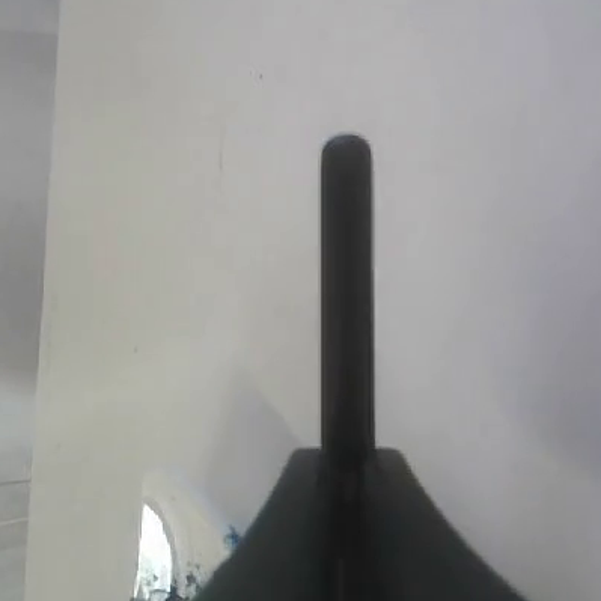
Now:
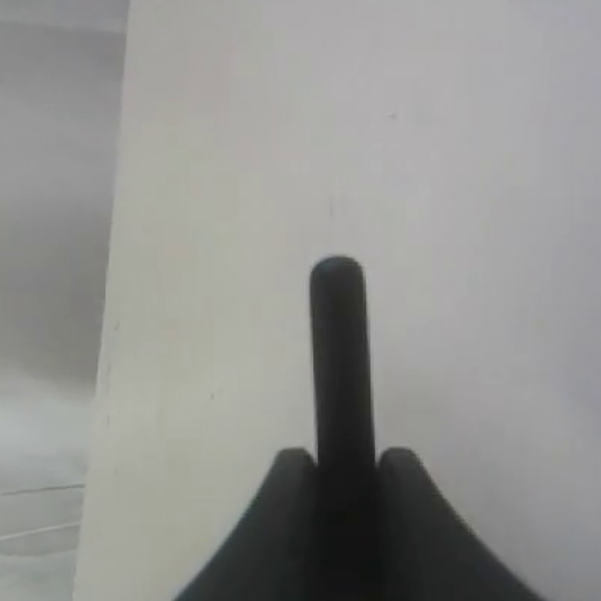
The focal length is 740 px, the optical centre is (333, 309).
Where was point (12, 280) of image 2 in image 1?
out of view
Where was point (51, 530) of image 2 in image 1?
[4, 525]
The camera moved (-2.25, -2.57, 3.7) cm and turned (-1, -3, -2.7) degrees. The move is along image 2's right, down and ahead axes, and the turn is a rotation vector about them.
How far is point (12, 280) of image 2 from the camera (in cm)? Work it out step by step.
Same point in image 1: out of view, so can't triangulate
Depth ≈ 52.4 cm
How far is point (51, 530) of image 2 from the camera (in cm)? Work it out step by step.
Same point in image 1: (4, 525)
Lens distortion: small
With the camera's turn undone = (4, 525) rotated by (1, 3, 2.7) degrees = (42, 492)
Disparity in y = 492 − 530 = -38 px
Pixels from centre = 492 − 309 = 183 px
Depth = (focal length × move down − pixels from centre × move ahead) ÷ disparity = (740 × (-2.57) − 183 × 3.7) ÷ (-38) = (-1901.8 − 677.1) ÷ (-38) = -2578.9 ÷ (-38) = 67.9 cm
